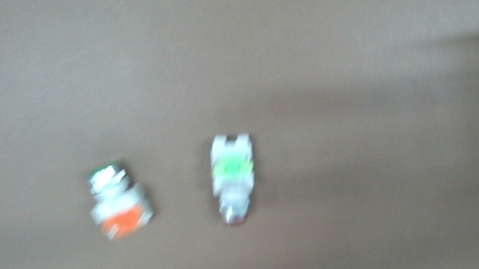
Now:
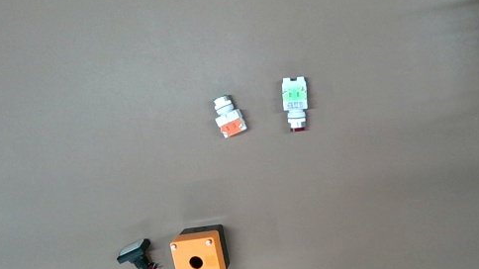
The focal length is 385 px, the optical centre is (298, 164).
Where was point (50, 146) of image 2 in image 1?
out of view
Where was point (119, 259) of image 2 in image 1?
out of view
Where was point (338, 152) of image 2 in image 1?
[297, 246]
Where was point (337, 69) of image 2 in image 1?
[299, 124]
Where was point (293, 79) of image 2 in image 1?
[231, 139]
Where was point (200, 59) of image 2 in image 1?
[65, 101]
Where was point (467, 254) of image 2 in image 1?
out of view
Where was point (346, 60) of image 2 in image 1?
[312, 111]
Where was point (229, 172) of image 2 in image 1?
out of view
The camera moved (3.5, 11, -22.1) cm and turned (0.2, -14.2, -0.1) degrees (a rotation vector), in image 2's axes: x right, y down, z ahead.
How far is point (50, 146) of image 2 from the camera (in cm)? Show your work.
In image 1: out of view, so can't triangulate
Depth ≈ 64.2 cm
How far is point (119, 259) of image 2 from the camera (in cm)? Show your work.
In image 1: out of view, so can't triangulate
Depth ≈ 63.9 cm
